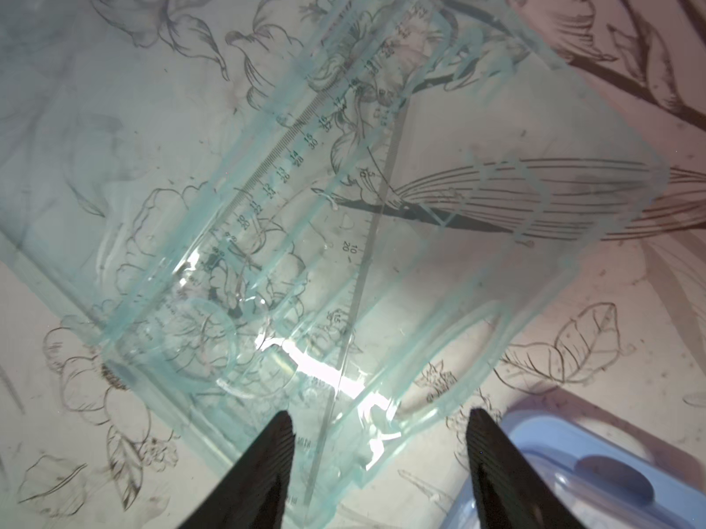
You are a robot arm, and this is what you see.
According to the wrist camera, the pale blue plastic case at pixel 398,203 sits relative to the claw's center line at 4.5 centimeters up.
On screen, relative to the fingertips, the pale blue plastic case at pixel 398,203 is higher.
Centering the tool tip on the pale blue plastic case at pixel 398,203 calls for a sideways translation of 0.8 centimeters to the right.
